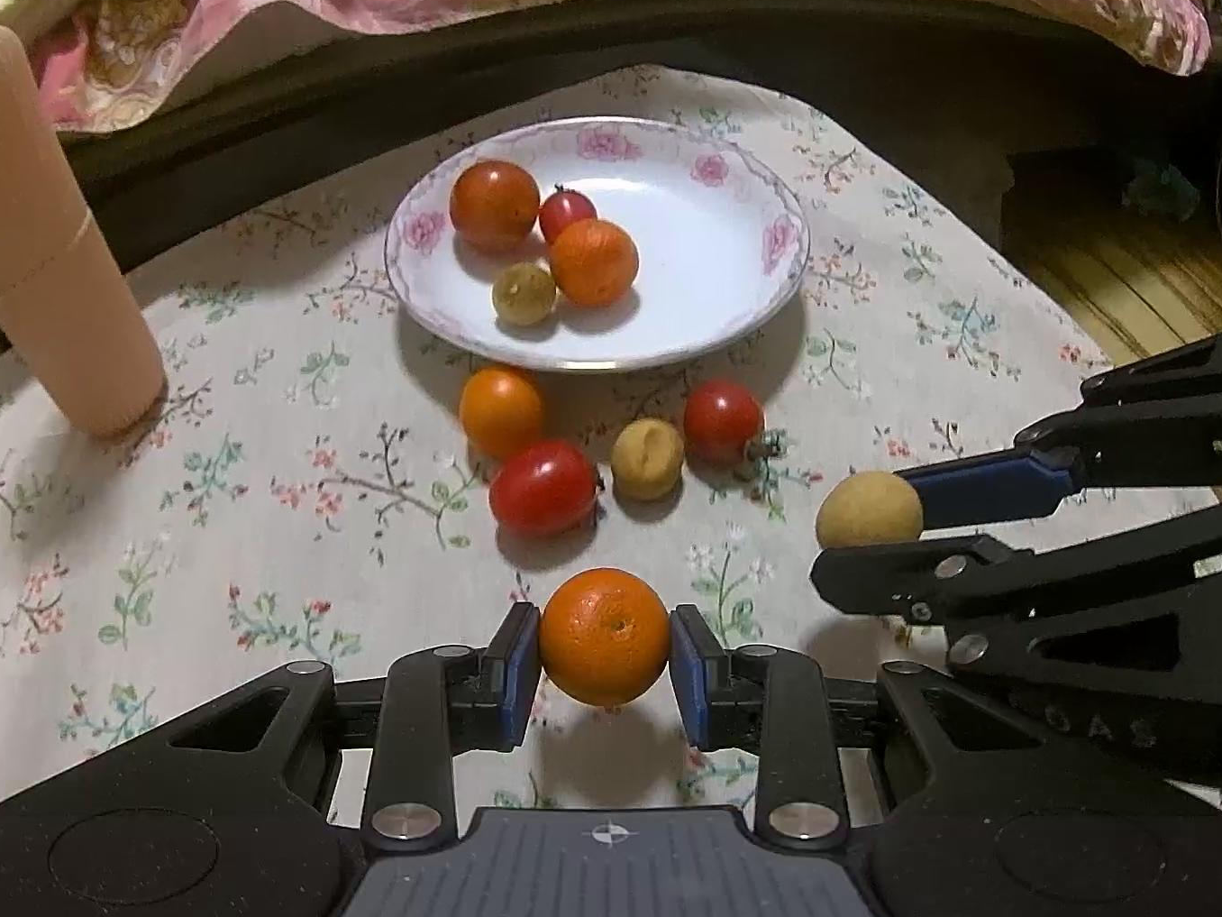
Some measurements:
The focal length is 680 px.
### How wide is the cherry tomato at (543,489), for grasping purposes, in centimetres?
3.5 cm

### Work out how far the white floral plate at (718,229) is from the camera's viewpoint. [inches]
12.0 in

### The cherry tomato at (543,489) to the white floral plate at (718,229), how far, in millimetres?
169 mm

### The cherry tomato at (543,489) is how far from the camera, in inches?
8.4 in

